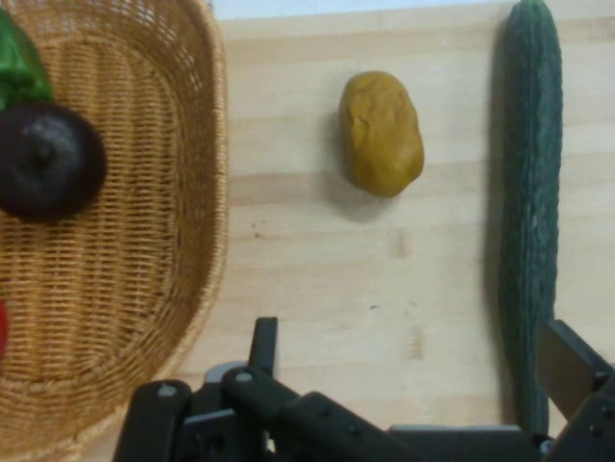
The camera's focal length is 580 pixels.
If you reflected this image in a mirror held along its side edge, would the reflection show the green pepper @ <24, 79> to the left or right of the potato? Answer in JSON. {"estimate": "right"}
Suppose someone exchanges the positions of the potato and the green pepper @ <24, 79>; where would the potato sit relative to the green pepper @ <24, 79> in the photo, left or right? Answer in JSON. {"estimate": "left"}
